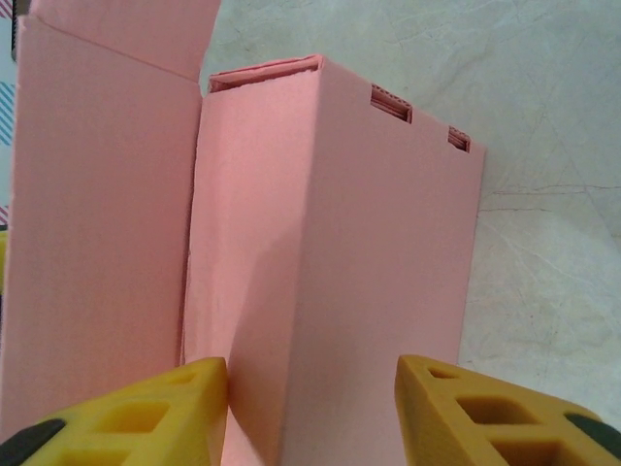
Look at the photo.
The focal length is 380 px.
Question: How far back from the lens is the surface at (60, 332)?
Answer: 0.080 metres

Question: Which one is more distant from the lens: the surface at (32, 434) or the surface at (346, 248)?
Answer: the surface at (346, 248)

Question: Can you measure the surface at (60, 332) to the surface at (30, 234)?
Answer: 0.022 metres

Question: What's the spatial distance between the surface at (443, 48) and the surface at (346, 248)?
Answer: 0.121 metres

